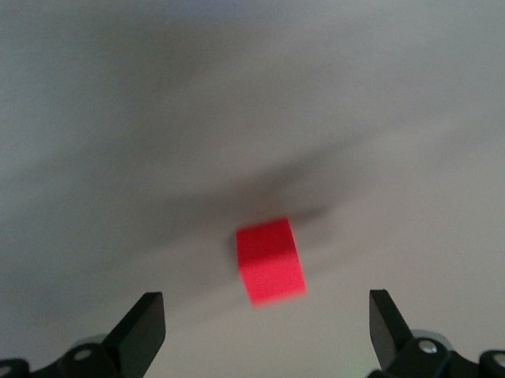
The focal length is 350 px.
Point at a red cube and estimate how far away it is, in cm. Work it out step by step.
Position in the image: (267, 260)
Edges: (258, 225), (278, 299)
Size in the image = √((278 − 258)² + (299 − 225)²) = 77 px
True size ≈ 4.8 cm
Depth = focal length × true size / size in the image = 350 × 4.8 / 77 = 21.8 cm
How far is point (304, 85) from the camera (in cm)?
18.1
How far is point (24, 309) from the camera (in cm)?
22.9
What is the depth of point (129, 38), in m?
0.156
